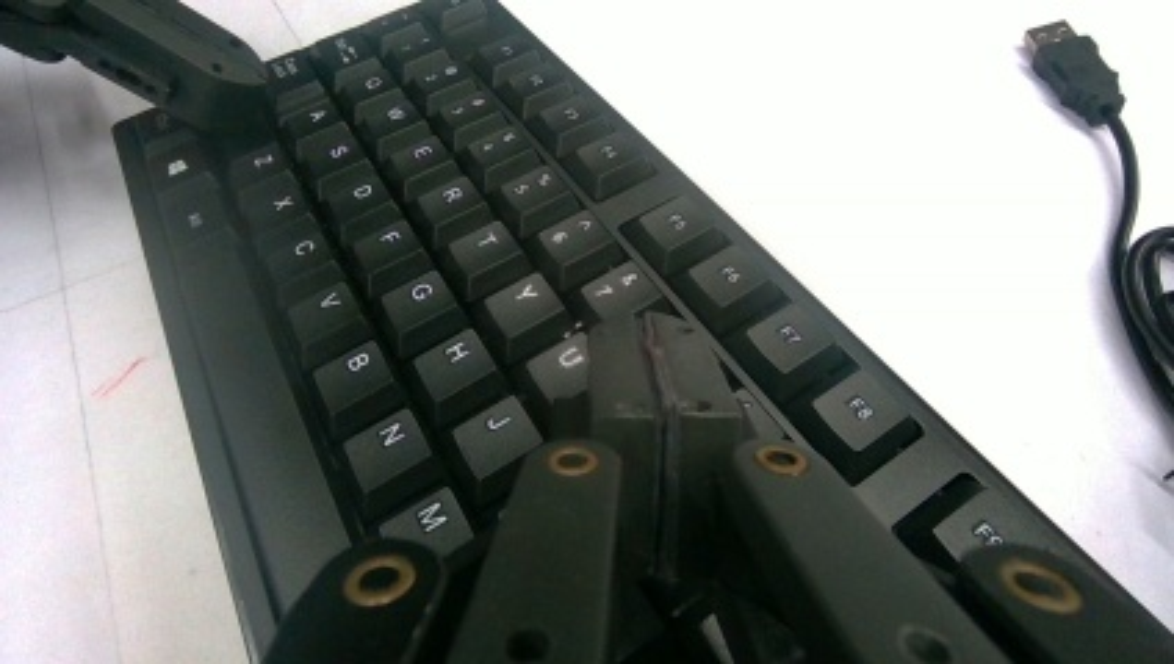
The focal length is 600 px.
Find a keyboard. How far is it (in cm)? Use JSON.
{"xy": [402, 242], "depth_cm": 14.2}
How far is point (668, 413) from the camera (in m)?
0.077
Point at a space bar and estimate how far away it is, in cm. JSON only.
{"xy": [294, 524], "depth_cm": 11.0}
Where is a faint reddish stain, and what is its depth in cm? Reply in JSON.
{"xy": [109, 388], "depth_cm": 14.7}
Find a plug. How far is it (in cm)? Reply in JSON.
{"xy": [1070, 65], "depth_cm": 19.0}
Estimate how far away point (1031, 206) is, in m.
0.168
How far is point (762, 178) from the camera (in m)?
0.177
